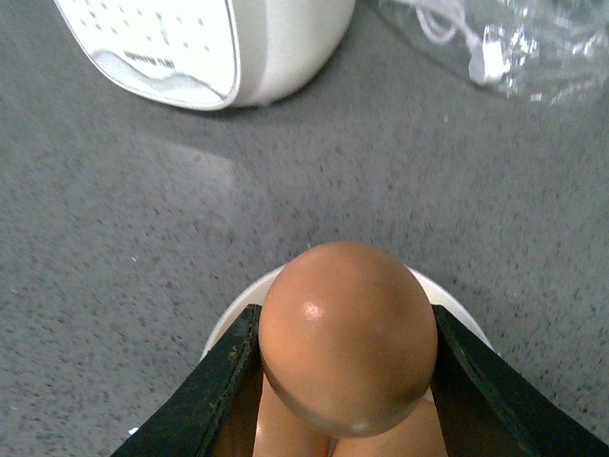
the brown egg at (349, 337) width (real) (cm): 4
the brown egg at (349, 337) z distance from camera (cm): 8
